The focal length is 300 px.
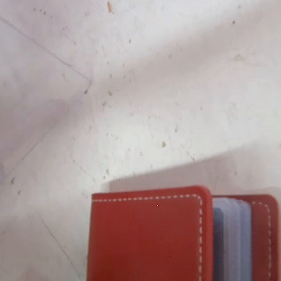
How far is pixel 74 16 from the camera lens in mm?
200

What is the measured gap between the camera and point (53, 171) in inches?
7.01

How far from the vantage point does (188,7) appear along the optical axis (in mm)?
157

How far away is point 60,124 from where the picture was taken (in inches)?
7.25

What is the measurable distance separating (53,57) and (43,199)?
0.269 feet

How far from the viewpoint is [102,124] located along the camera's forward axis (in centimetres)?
16.8

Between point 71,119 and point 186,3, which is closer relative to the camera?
point 186,3

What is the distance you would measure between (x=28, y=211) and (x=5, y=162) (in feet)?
0.123

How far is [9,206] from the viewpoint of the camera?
19.1 centimetres

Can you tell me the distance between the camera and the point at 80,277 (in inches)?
5.99

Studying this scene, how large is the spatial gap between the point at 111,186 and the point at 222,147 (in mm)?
59

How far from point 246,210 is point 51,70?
5.70 inches

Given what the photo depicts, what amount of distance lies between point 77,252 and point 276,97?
0.120 m

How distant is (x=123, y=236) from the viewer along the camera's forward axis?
4.68 inches

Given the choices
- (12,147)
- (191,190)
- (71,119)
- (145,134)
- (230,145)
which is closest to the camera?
(191,190)

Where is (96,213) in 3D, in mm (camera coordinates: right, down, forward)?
(-18, 30, 132)

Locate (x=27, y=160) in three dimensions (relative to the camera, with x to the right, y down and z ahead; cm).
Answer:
(-6.6, 1.3, 19.2)

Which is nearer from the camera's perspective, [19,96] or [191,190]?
[191,190]

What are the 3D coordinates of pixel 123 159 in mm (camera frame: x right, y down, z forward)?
(-8, 10, 155)

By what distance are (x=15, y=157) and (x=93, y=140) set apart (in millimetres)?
60

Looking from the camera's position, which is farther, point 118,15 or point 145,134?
point 118,15

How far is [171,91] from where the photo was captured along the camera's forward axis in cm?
15.0

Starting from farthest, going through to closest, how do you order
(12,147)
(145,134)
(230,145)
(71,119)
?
(12,147), (71,119), (145,134), (230,145)
